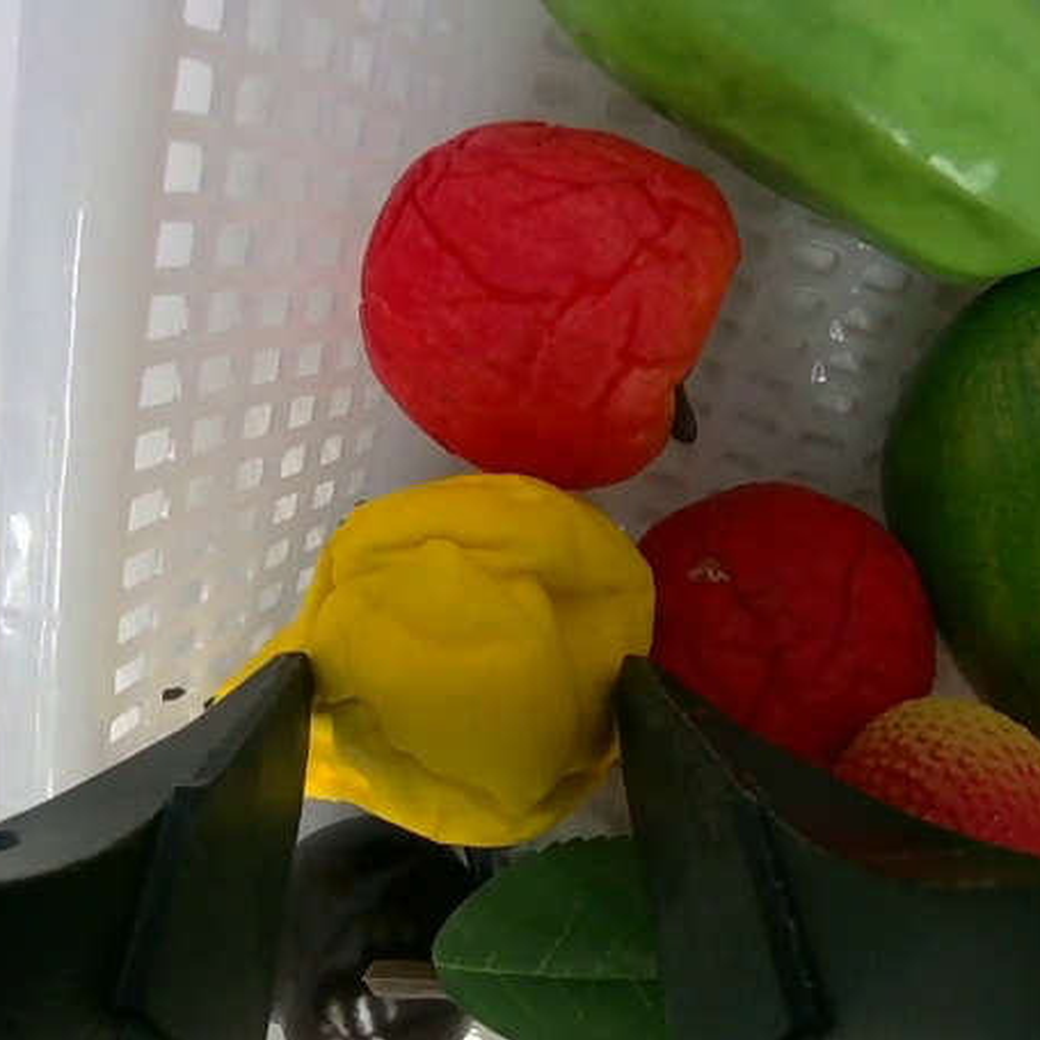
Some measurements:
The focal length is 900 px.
Query: If the red fruit at pixel (x=547, y=264) and the green gourd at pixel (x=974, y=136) got mixed up and traded places, where would the green gourd sit relative to the red fruit at pixel (x=547, y=264) afterward, left or right? Return JSON.
Result: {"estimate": "left"}
Query: If the robot finishes with the green gourd and moves on to the red fruit at pixel (x=547, y=264), is its sideways motion in the image to the left or right? Return JSON.
Result: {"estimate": "left"}
